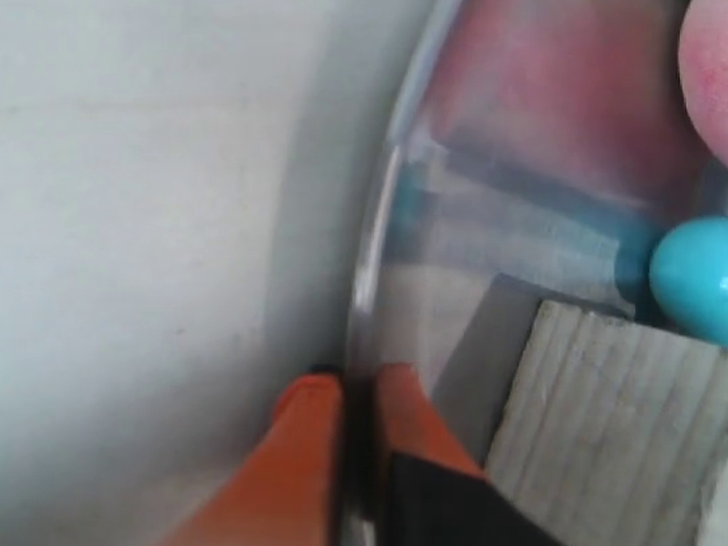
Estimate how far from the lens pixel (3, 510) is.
It's 10.0 cm away.

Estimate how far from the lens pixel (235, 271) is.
It's 11.5 cm away.

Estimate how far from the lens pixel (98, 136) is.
It's 9.8 cm away.

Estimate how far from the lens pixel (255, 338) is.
It's 12.0 cm away.

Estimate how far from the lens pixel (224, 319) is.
It's 11.5 cm away.

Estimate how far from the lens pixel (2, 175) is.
It's 9.1 cm away.

